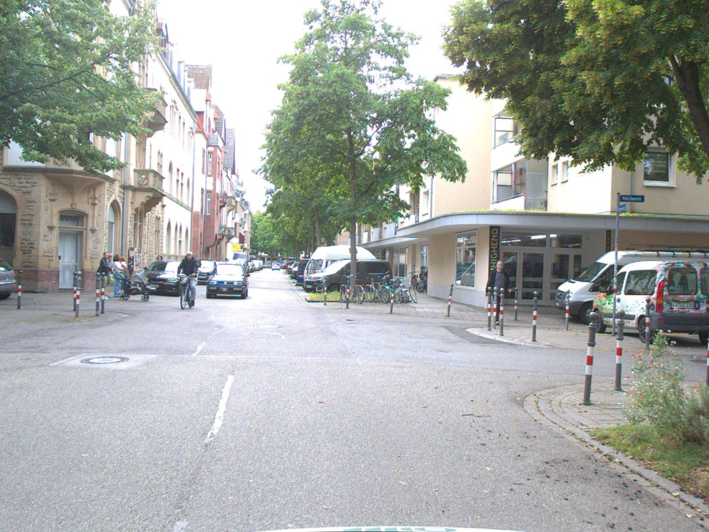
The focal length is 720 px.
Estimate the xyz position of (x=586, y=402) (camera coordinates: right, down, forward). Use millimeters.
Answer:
(2681, 1504, 8234)

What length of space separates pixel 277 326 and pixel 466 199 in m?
28.2

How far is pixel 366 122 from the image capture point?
2941cm

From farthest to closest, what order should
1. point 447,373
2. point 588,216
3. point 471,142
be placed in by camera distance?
point 471,142
point 588,216
point 447,373

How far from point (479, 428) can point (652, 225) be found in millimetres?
20830

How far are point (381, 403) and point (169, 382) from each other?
2.84 m

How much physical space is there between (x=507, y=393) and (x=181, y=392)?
3.87 meters

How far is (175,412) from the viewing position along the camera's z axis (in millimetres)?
7120

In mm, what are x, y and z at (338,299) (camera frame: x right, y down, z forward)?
(-666, 1299, 29216)

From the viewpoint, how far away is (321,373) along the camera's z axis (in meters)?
9.60

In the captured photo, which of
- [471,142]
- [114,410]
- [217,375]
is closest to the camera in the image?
[114,410]

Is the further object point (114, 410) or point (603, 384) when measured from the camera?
point (603, 384)

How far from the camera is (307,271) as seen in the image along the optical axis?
37.0 m

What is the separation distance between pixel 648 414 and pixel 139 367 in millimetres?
6890

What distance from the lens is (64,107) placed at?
62.2 ft

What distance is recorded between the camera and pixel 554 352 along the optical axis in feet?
43.7

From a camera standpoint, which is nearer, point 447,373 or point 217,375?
point 217,375

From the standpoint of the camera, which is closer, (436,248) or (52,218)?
(52,218)

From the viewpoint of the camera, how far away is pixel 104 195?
29402mm

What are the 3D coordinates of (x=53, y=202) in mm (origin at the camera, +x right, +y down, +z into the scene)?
(-11676, -2342, 27842)

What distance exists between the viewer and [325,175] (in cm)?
3495

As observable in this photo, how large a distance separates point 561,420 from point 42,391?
5.78 meters

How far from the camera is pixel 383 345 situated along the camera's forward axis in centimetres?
1328
